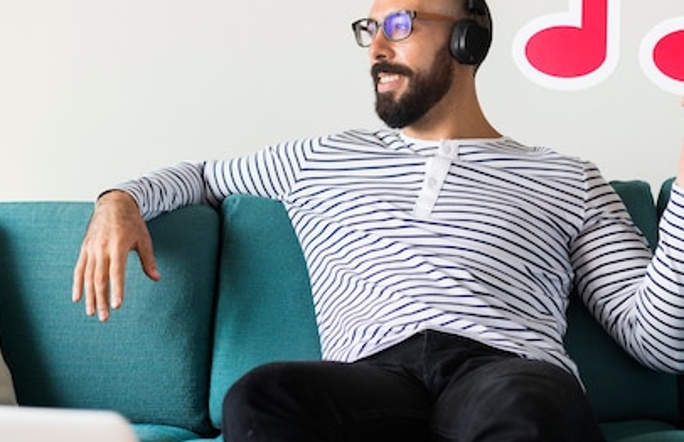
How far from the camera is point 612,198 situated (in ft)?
7.49

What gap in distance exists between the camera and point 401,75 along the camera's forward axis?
2.37m

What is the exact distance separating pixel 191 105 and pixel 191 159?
13cm

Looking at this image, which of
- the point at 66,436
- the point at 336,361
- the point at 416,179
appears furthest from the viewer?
the point at 416,179

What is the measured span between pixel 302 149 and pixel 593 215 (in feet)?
1.75

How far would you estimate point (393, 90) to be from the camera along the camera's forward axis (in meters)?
2.37

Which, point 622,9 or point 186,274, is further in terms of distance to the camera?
point 622,9

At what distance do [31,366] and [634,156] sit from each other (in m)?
1.44

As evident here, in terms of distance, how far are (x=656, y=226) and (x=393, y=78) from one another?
1.80 feet

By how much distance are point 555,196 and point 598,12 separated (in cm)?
93

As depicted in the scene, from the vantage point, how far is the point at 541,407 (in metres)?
1.57

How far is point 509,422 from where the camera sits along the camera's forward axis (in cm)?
153

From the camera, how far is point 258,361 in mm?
2312

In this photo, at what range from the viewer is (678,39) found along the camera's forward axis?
3027 millimetres

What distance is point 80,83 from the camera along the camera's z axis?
311 cm

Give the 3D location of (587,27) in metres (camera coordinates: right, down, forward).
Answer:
(0.56, -0.44, 3.03)

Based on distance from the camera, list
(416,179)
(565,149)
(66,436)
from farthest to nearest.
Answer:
(565,149)
(416,179)
(66,436)

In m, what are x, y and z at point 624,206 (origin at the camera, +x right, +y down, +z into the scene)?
(0.49, -0.02, 2.31)

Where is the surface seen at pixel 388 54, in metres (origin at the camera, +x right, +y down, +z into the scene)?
(0.08, -0.30, 2.38)

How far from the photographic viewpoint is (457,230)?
2174mm

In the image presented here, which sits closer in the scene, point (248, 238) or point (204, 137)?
point (248, 238)

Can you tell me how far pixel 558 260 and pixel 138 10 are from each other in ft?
4.39
